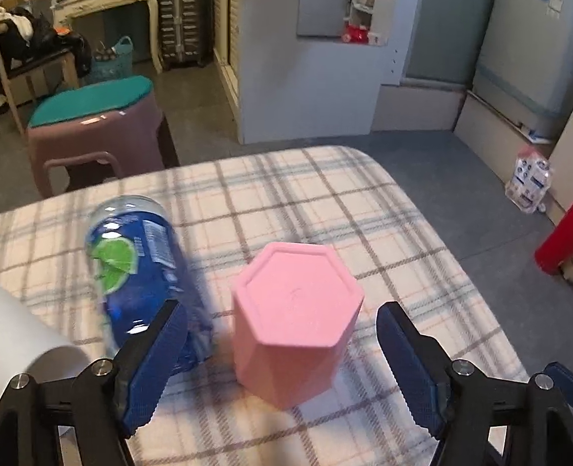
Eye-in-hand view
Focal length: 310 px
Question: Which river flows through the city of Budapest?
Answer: The Danube flows through Budapest.

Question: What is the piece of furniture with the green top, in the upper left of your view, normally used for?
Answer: Sitting on

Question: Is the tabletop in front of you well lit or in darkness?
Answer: Well lit

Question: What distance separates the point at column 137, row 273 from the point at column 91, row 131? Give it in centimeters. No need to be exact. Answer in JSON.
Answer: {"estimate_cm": 51}

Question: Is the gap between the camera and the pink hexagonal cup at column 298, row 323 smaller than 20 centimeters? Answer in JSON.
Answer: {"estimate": true}

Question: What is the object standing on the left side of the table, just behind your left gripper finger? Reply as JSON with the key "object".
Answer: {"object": "blue and silver drink can"}

